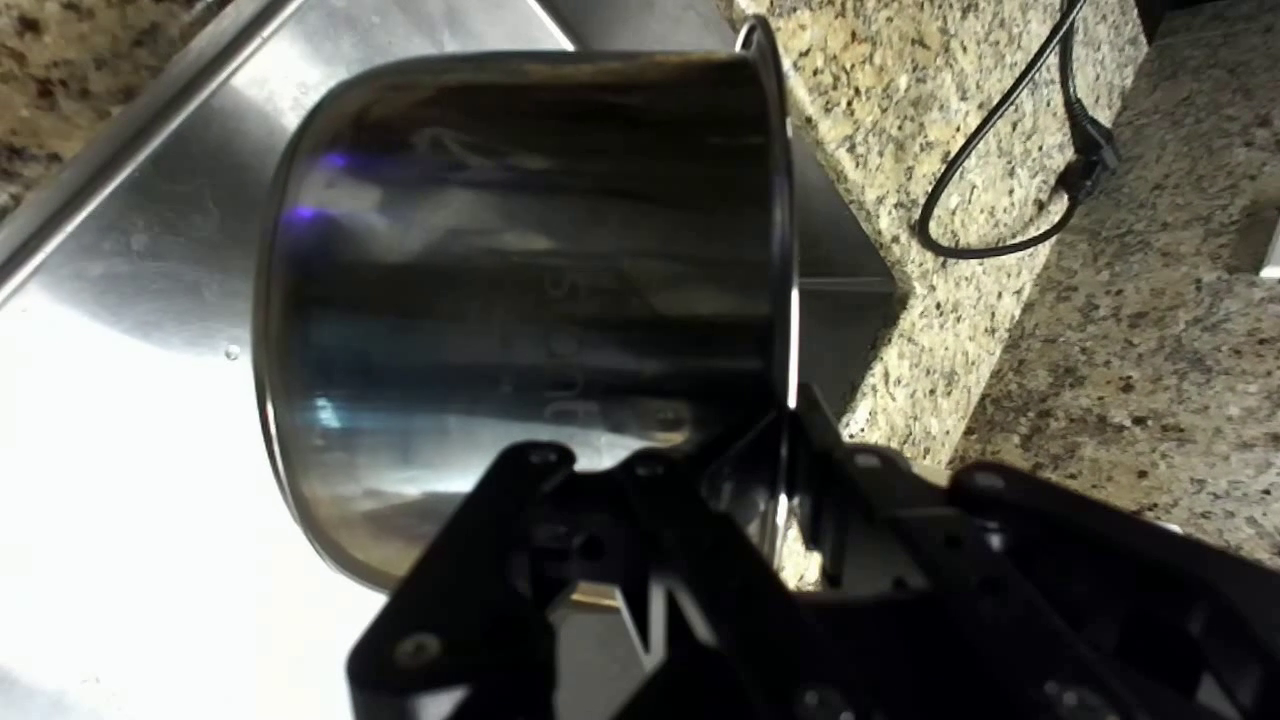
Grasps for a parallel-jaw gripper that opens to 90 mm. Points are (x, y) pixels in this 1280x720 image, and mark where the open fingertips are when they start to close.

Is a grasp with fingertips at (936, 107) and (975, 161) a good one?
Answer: Yes

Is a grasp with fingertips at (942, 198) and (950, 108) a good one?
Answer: No

